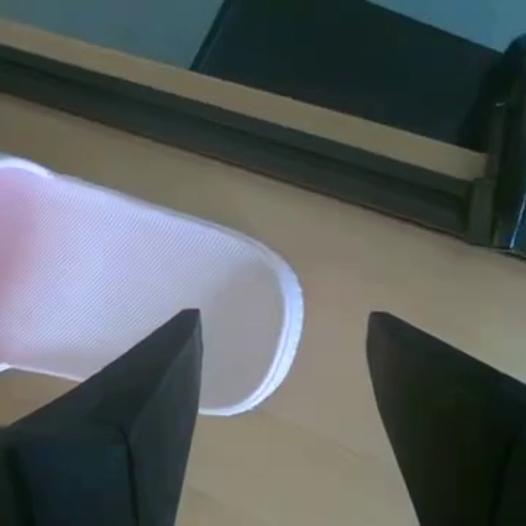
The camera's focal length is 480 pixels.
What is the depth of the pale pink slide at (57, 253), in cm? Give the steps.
Physical span ≈ 8.5 cm
Edge pixels: (31, 371), (74, 178)
Span in pixels = √((74 − 31)² + (371 − 178)²) = 198 px
Depth = focal length × physical span ÷ span in pixels = 480 × 8.5 ÷ 198 = 20.6 cm
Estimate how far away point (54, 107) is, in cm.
23.3
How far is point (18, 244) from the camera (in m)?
0.21
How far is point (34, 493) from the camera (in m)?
0.04
